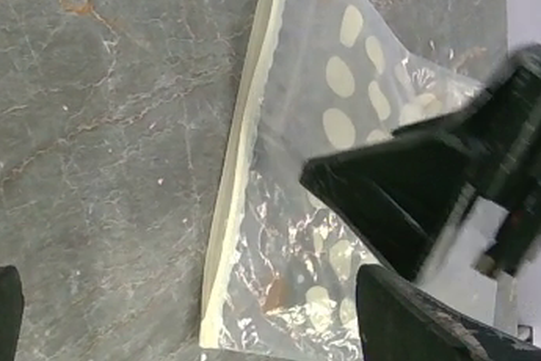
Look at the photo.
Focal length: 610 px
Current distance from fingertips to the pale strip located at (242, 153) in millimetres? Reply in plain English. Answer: Distance from the claw tips to the pale strip located at (242, 153) is estimated at 203mm.
